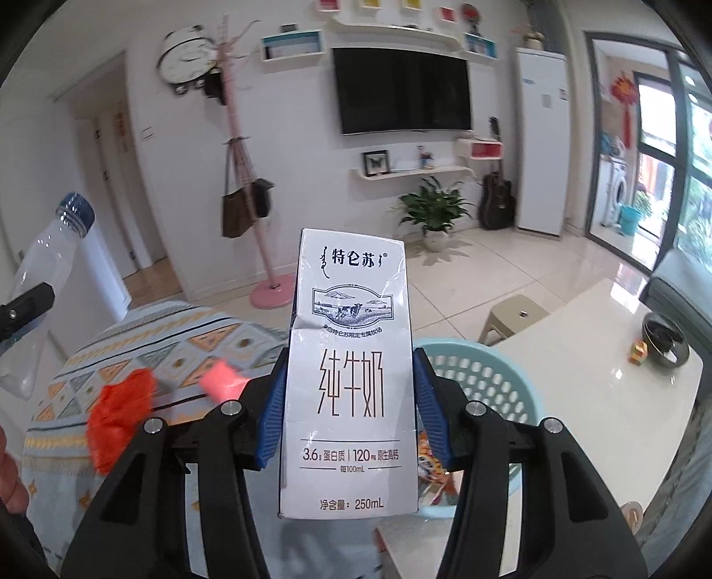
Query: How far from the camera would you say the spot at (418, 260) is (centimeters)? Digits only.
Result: 190.3
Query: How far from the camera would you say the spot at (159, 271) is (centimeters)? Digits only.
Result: 244.8
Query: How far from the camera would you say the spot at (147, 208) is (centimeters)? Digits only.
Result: 243.2
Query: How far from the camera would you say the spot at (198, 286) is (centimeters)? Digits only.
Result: 177.5
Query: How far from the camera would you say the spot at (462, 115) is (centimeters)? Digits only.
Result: 166.5
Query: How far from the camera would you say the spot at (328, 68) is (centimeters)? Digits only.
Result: 130.3
